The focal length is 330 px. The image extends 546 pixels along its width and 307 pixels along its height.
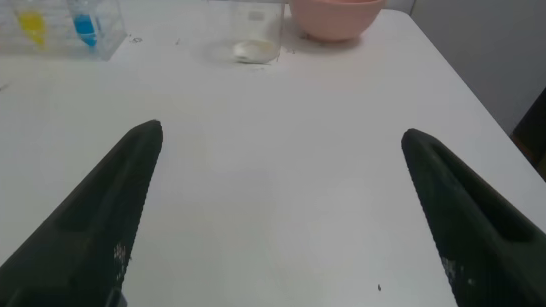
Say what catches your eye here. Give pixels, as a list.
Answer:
- beaker [257,21]

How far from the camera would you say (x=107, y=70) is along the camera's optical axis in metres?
0.411

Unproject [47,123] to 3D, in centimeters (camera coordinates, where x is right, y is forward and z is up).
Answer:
(-23.8, 32.7, 3.2)

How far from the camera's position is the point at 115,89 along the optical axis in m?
0.379

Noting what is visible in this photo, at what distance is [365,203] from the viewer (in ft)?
0.921

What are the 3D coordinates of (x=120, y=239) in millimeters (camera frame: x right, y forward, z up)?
(-40, 82, -22)

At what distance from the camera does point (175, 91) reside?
0.386m

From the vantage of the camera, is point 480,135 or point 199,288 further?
point 480,135

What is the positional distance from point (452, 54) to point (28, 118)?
0.772m

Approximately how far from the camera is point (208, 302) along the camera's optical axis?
8.30 inches

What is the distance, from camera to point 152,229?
247mm

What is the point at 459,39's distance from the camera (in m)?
0.690

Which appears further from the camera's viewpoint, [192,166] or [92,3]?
[92,3]

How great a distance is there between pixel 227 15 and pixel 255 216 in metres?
0.431

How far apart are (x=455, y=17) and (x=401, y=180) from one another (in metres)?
0.521

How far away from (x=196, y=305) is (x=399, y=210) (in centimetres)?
17.8

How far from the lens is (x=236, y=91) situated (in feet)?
1.285

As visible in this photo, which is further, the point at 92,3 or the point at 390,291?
the point at 92,3
